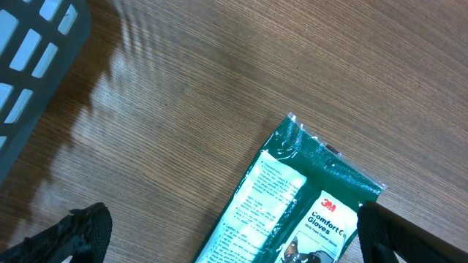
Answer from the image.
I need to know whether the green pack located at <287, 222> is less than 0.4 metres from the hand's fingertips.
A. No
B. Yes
B
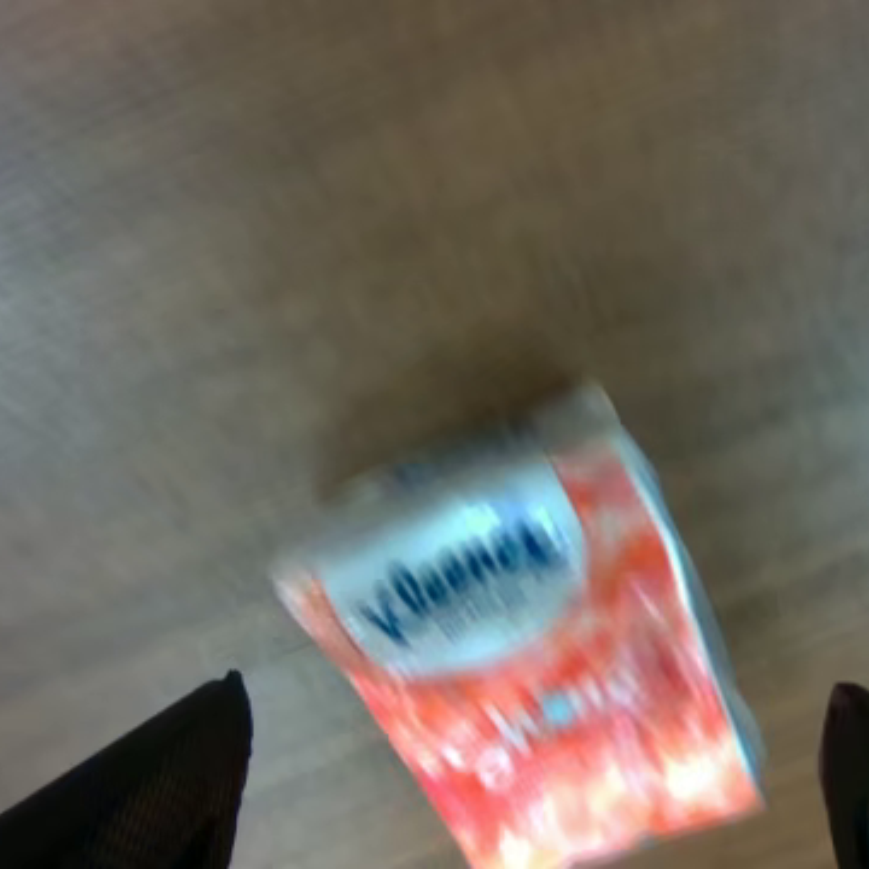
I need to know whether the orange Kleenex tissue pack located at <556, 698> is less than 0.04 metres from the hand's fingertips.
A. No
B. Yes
B
